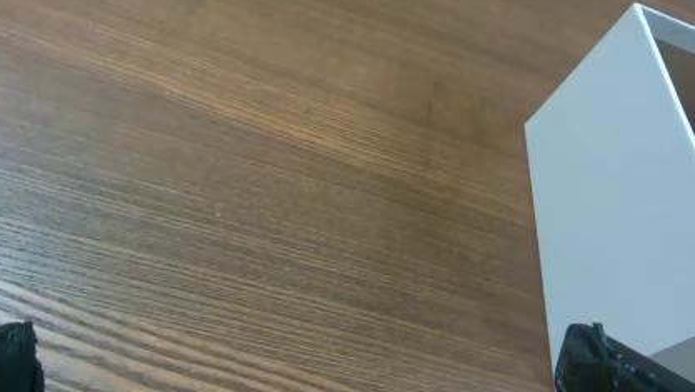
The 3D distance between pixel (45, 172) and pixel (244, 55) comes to 0.137 metres.
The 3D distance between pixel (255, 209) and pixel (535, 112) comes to 0.230 metres.
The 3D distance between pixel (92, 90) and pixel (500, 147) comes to 0.247 metres.
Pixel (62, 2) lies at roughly 0.293 metres from the camera.
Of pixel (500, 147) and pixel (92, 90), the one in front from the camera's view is pixel (92, 90).
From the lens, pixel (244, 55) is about 0.320 metres away.
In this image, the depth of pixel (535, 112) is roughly 0.392 metres.
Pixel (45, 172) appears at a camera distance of 0.231 metres.
